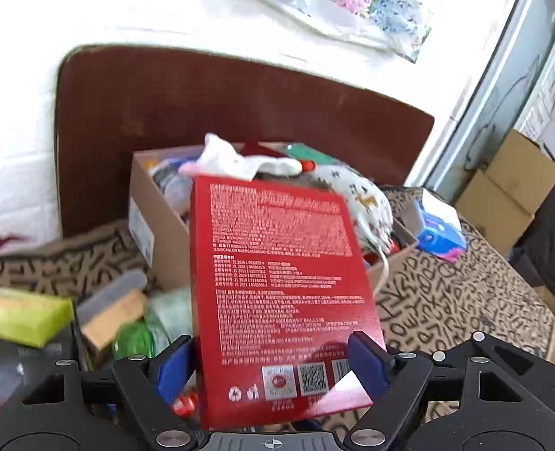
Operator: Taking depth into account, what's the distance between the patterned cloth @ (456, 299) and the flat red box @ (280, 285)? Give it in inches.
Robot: That's roughly 22.1 inches.
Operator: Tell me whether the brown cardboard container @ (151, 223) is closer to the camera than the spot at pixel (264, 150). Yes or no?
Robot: yes
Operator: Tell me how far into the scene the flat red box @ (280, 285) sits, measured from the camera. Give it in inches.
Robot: Maybe 5.8 inches.
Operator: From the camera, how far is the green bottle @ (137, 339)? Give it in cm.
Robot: The green bottle @ (137, 339) sits about 22.7 centimetres away.
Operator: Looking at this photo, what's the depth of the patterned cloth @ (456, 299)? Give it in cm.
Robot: About 57.0 centimetres from the camera.
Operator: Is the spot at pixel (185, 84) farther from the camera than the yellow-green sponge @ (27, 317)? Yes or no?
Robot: yes
